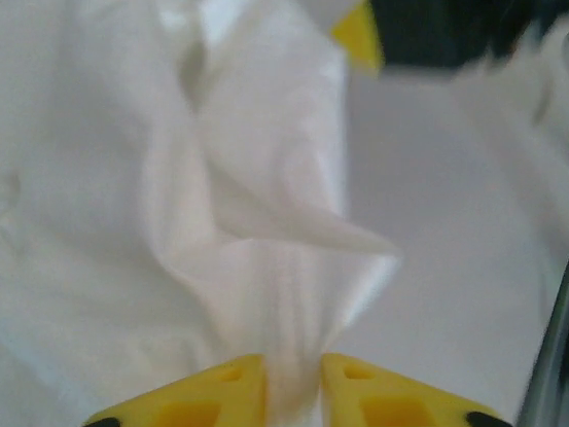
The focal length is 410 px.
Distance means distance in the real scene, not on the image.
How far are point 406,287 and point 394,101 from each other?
0.228 meters

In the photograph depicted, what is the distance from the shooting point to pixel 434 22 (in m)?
0.180

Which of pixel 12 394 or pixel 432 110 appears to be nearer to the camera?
pixel 12 394

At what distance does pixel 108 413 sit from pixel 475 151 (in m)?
0.478

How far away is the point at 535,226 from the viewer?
16.98 inches

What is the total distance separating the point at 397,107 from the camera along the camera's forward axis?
0.441 metres

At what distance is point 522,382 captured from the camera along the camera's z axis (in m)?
0.307

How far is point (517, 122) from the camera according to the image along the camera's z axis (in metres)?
0.549

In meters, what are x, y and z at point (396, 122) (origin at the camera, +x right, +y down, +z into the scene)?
(0.117, -0.094, 0.423)

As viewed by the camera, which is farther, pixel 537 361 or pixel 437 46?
pixel 537 361

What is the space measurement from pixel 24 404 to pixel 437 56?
0.804 ft

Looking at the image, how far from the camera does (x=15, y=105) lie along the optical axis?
250 mm

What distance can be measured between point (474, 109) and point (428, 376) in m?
0.373

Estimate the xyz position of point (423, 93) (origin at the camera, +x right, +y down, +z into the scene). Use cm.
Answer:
(16.5, -14.3, 48.2)

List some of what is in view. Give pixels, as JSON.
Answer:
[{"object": "t-shirt", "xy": [245, 183]}]

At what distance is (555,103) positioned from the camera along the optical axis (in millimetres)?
589

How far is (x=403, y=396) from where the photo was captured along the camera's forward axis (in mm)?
70

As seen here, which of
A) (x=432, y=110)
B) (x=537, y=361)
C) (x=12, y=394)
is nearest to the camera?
(x=12, y=394)
